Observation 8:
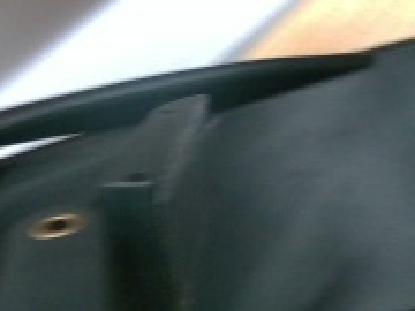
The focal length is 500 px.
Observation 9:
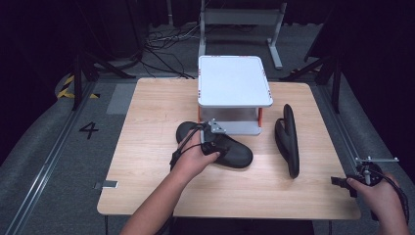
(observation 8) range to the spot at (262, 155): 18.5 centimeters
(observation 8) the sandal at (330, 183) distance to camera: 17.6 centimeters
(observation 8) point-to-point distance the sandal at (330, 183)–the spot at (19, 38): 13.9 centimeters
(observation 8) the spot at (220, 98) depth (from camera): 19.0 centimeters
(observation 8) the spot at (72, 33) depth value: 21.5 centimeters
